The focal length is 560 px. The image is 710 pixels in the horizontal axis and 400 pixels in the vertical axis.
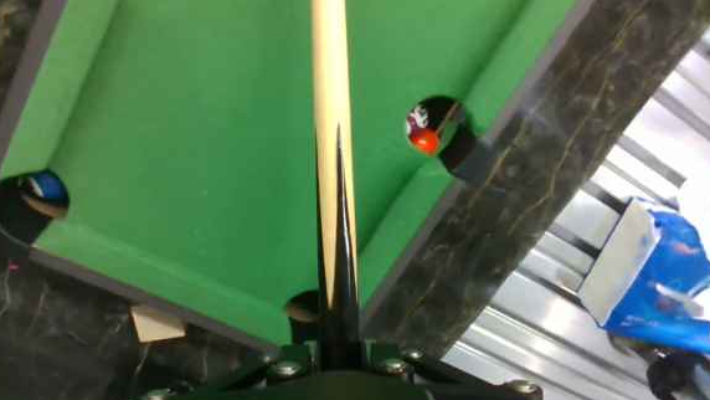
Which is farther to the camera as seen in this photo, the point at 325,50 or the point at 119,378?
the point at 119,378

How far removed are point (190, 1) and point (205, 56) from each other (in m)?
0.027

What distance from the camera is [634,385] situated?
51.0 centimetres

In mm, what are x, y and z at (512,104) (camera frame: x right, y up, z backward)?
(84, 51, -302)

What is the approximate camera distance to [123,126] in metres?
0.294

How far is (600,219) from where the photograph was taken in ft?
1.403

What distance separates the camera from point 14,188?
0.306 metres

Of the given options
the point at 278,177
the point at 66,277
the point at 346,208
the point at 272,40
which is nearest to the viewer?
the point at 346,208

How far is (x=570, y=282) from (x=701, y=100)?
16.2cm

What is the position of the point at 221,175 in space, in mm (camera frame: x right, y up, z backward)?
(-75, 14, -313)

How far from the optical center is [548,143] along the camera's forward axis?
0.392 meters

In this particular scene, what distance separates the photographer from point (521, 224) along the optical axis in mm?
417

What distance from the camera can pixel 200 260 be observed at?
1.084ft

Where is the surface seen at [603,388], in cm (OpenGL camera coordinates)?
(22.2, -16.8, -50.6)

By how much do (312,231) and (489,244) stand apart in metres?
0.152

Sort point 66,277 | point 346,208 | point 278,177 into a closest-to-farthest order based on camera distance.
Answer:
1. point 346,208
2. point 278,177
3. point 66,277

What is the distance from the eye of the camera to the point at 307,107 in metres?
0.304

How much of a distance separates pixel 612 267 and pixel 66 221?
14.60 inches

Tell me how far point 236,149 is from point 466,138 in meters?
0.128

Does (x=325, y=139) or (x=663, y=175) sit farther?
(x=663, y=175)

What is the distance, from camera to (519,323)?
1.511 ft

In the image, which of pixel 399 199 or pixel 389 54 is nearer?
pixel 389 54
